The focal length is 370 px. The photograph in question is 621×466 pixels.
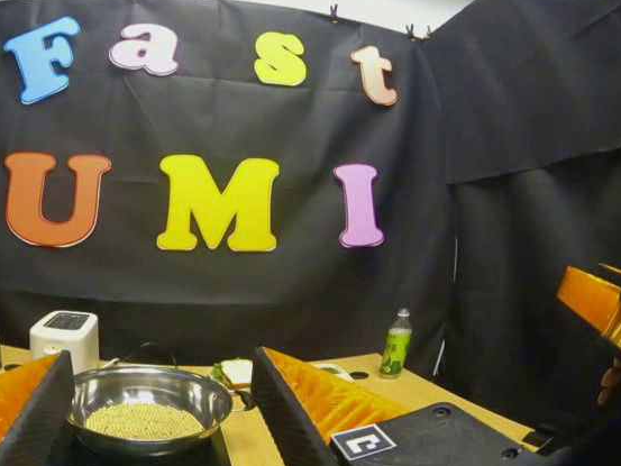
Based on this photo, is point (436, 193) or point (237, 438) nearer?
point (237, 438)

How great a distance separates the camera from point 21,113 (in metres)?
0.728

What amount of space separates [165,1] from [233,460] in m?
1.450

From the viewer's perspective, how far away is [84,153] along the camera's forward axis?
32.20 inches

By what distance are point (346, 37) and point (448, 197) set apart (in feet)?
2.444

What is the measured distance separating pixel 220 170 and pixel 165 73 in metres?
0.389

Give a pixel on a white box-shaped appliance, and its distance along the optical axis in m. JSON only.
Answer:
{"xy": [64, 337], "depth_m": 0.538}

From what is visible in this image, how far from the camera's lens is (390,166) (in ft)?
3.793

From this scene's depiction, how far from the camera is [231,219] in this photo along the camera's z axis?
3.241 feet

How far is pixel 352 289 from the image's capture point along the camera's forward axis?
1101 millimetres

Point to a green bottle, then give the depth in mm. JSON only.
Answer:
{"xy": [395, 344], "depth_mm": 815}

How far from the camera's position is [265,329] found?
3.318ft

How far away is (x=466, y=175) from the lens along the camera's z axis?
1150 millimetres

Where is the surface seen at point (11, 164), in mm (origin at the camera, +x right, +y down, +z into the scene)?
(-803, -208, 714)

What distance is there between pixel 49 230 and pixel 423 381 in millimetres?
1076

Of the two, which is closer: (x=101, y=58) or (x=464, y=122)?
(x=101, y=58)

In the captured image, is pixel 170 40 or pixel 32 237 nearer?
pixel 32 237

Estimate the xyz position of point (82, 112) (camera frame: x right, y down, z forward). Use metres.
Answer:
(-0.628, -0.394, 0.814)

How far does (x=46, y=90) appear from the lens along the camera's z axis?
0.759 m

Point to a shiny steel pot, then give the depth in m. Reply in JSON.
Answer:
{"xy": [148, 402], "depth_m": 0.509}
